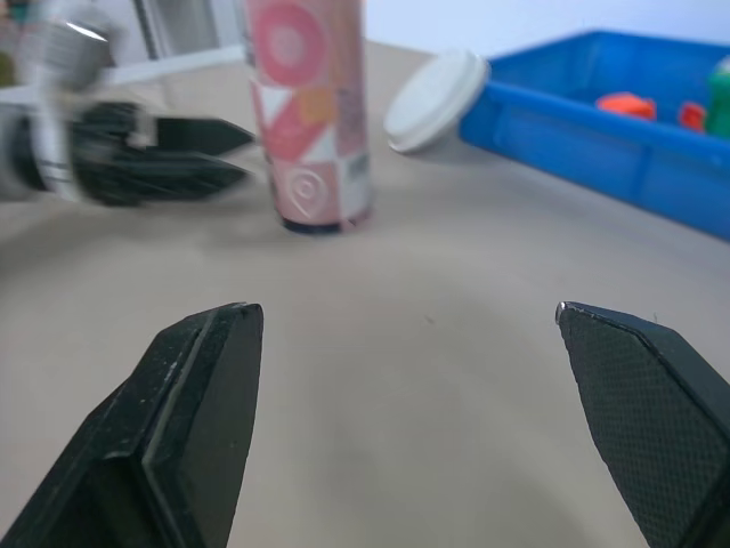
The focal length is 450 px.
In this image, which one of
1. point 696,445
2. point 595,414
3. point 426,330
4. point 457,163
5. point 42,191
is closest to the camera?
point 696,445

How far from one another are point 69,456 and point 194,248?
0.780 feet

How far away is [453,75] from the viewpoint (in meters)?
0.355

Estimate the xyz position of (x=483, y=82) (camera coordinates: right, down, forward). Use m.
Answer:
(0.090, -0.149, 0.347)

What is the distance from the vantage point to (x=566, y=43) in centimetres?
46.0

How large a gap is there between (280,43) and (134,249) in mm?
154

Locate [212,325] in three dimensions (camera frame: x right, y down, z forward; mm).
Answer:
(-26, 9, 76)

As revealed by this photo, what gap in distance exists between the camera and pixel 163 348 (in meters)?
0.070

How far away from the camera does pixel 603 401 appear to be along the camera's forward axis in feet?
0.270

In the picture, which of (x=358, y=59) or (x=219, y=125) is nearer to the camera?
(x=358, y=59)

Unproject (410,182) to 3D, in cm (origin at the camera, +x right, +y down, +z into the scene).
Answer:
(3.2, -7.0, 34.0)

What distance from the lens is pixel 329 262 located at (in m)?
0.263

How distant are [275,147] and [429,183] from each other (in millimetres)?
126

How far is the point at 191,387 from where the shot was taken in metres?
0.063

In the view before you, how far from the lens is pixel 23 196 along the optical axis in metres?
0.284

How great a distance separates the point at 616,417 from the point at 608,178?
27.4cm

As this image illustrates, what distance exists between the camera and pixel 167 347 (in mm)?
70

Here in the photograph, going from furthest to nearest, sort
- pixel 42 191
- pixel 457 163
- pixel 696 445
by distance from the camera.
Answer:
pixel 457 163
pixel 42 191
pixel 696 445

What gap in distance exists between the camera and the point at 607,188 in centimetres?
31.0

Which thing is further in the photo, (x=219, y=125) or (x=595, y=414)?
(x=219, y=125)

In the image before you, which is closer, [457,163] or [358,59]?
[358,59]

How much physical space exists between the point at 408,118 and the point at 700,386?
33.8 centimetres

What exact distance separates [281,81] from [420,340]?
5.96 inches
